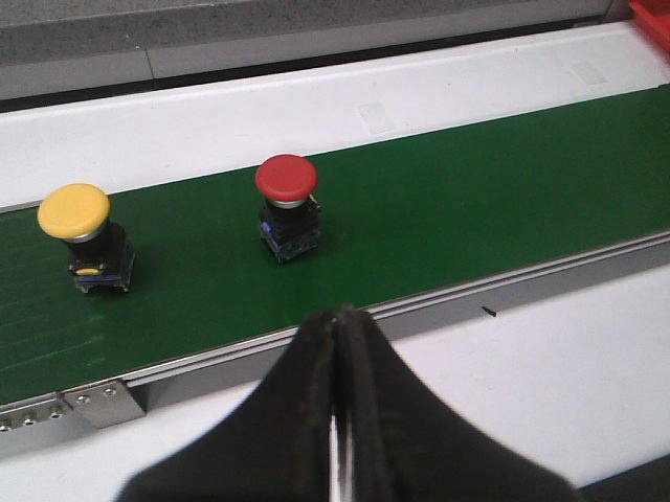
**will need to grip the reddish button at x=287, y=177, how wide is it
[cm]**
About 3.8 cm

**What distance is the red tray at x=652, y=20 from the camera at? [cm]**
About 64.7 cm

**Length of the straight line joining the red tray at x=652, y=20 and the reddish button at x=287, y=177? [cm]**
About 58.5 cm

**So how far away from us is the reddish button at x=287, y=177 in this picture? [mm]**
About 319 mm

